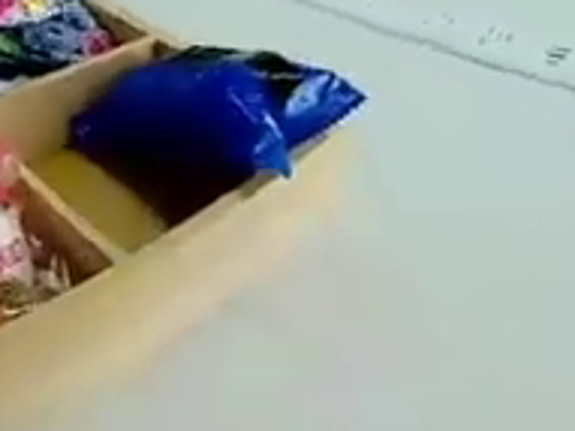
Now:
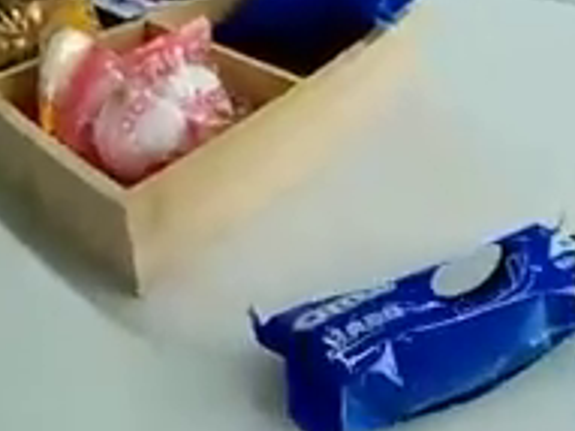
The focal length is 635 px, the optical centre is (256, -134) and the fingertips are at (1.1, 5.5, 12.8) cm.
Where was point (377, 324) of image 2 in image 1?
out of view
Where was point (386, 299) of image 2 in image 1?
out of view
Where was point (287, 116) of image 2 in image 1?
[120, 293]
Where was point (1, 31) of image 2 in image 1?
out of view
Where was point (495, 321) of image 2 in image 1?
out of view
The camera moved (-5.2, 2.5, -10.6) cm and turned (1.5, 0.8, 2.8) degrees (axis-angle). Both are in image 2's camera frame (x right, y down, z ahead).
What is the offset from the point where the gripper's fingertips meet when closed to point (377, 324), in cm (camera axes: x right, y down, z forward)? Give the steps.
Same point in image 1: out of view, so can't triangulate
Depth ≈ 13.4 cm
Right of the camera ≈ 3.2 cm
Down from the camera ≈ 12.1 cm
From the fingertips = (right, down, depth) - fingertips = (3.2, 12.1, 13.4) - (1.1, 5.5, 12.8) = (2.1, 6.6, 0.6) cm
Between the fingers? no
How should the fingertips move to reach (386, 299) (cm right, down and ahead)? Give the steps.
Same point in image 1: out of view, so can't triangulate
Depth ≈ 14.4 cm
Right of the camera ≈ 3.6 cm
Down from the camera ≈ 12.0 cm
From the fingertips = (right, down, depth) - fingertips = (3.6, 12.0, 14.4) - (1.1, 5.5, 12.8) = (2.5, 6.5, 1.6) cm
Between the fingers? no
